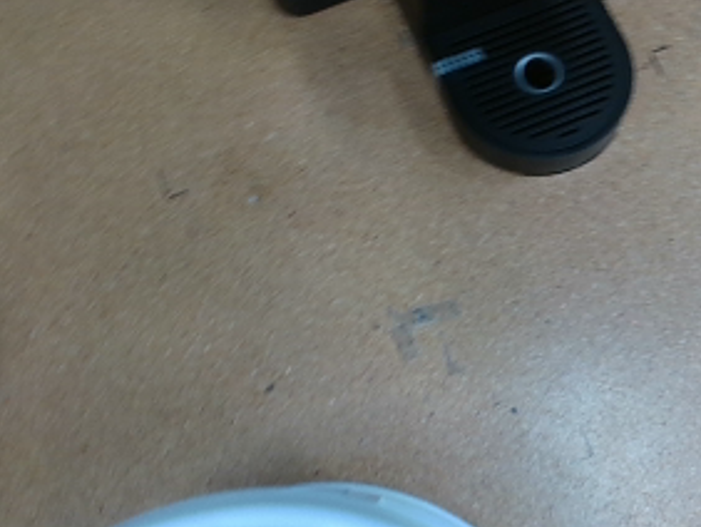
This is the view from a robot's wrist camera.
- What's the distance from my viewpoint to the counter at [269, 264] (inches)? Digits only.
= 19.6
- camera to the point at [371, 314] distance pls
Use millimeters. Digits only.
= 482
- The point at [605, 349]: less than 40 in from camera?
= Yes
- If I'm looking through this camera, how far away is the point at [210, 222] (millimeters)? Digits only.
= 509
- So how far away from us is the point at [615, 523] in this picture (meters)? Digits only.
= 0.437
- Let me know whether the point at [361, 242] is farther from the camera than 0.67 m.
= No
